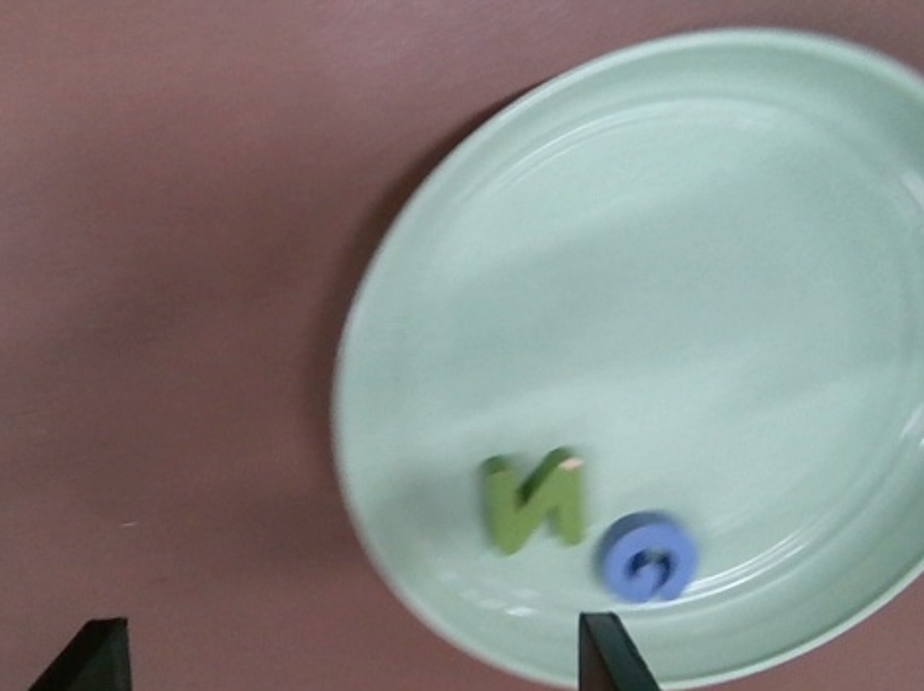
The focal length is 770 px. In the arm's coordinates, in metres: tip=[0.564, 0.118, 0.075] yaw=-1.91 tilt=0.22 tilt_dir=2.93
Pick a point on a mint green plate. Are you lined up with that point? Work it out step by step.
Mint green plate: pixel (792, 231)
Where the gripper would land: (358, 496)
Error right in the image ≈ 0.128 m
Error up in the image ≈ 0.070 m
Image right, in the arm's axes = (cos(yaw), sin(yaw)) = (cos(-1.91), sin(-1.91)) = (-0.333, -0.943)
Image up, in the arm's axes = (-sin(yaw), cos(yaw)) = (0.943, -0.333)
Move = error right * image right + error up * image up = 0.128 * (-0.333, -0.943) + 0.070 * (0.943, -0.333) = (0.023, -0.144) m
Target = tip + move = (0.564, 0.118) + (0.023, -0.144) = (0.587, -0.026) m
Distance to move = sqrt(0.023^2 + (-0.144)^2) = 0.146 m
Lined up (within 0.02 m)? 0.146 >= 0.02, so no
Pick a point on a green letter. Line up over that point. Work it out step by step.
Green letter: pixel (536, 501)
Where the gripper would land: (358, 496)
Error right in the image ≈ 0.056 m
Error up in the image ≈ -0.013 m
Image right, in the arm's axes = (cos(yaw), sin(yaw)) = (cos(-1.91), sin(-1.91)) = (-0.333, -0.943)
Image up, in the arm's axes = (-sin(yaw), cos(yaw)) = (0.943, -0.333)
Move = error right * image right + error up * image up = 0.056 * (-0.333, -0.943) + (-0.013) * (0.943, -0.333) = (-0.031, -0.048) m
Target = tip + move = (0.564, 0.118) + (-0.031, -0.048) = (0.533, 0.070) m
Distance to move = sqrt((-0.031)^2 + (-0.048)^2) = 0.057 m
Lined up already (within 0.02 m)? 0.057 >= 0.02, so no
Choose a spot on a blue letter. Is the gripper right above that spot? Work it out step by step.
Blue letter: pixel (649, 558)
Where the gripper would land: (358, 496)
Error right in the image ≈ 0.095 m
Error up in the image ≈ -0.039 m
Image right, in the arm's axes = (cos(yaw), sin(yaw)) = (cos(-1.91), sin(-1.91)) = (-0.333, -0.943)
Image up, in the arm's axes = (-sin(yaw), cos(yaw)) = (0.943, -0.333)
Move = error right * image right + error up * image up = 0.095 * (-0.333, -0.943) + (-0.039) * (0.943, -0.333) = (-0.068, -0.077) m
Target = tip + move = (0.564, 0.118) + (-0.068, -0.077) = (0.496, 0.041) m
Distance to move = sqrt((-0.068)^2 + (-0.077)^2) = 0.103 m
Lined up (within 0.02 m)? 0.103 >= 0.02, so no
